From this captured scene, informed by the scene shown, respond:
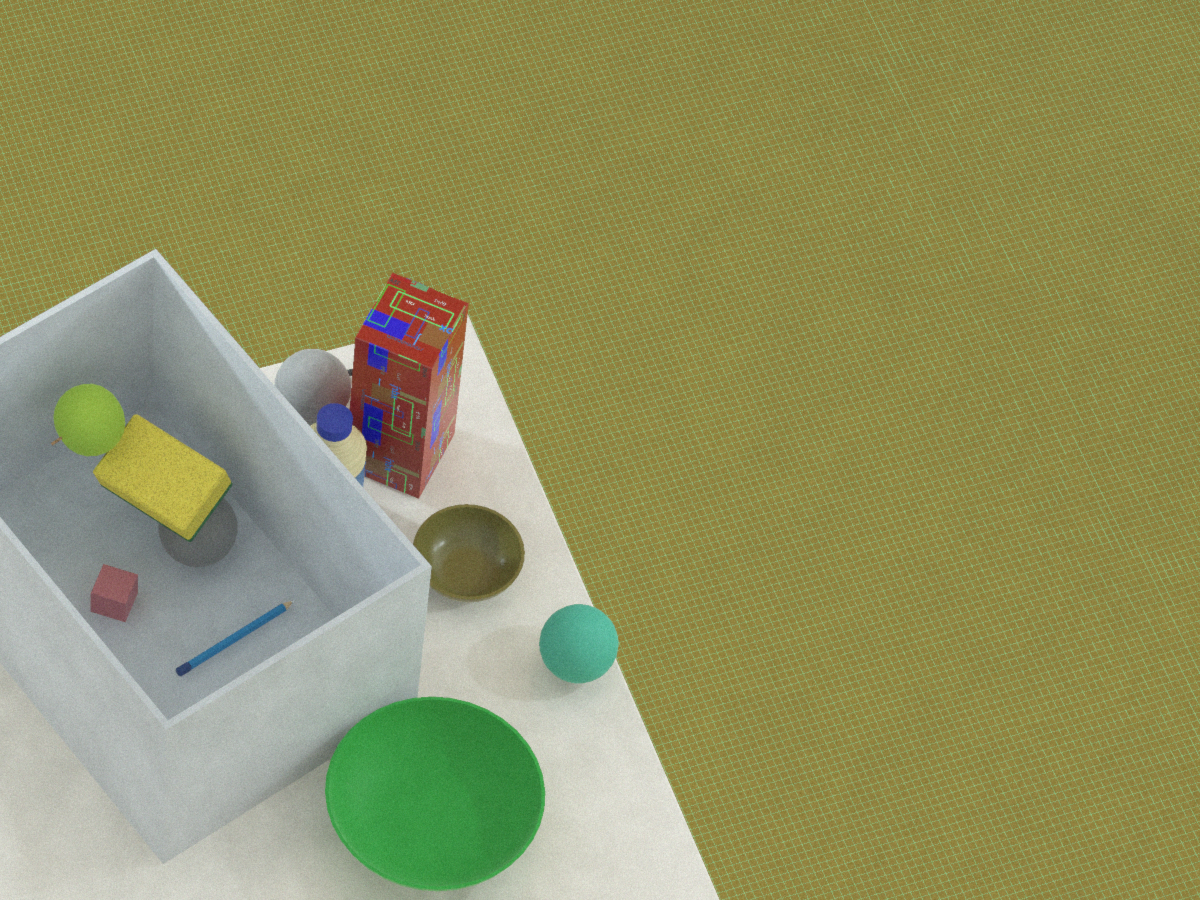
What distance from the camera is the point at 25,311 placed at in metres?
5.369

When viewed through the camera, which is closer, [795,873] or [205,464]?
[205,464]

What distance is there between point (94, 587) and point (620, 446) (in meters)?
1.336

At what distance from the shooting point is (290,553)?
4.136 meters

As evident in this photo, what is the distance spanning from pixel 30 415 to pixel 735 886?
48.35 inches

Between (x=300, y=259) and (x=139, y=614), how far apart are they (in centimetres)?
137.6

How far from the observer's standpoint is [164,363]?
163.56 inches

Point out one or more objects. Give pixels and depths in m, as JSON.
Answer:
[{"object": "bowl", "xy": [435, 793], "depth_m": 4.039}]

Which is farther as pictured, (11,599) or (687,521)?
(687,521)

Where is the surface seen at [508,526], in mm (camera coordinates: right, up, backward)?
(-78, -65, -4160)

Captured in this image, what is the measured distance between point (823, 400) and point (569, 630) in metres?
1.372

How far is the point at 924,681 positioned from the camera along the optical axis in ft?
17.080

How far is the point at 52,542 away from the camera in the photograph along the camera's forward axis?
414.2cm

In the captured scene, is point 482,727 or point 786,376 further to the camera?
point 786,376

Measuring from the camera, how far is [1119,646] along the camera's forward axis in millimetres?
5251

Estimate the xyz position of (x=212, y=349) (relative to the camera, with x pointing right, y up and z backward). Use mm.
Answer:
(-322, 83, -4045)

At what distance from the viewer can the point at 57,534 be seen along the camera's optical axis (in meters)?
4.147

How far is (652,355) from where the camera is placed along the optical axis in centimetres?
540.8
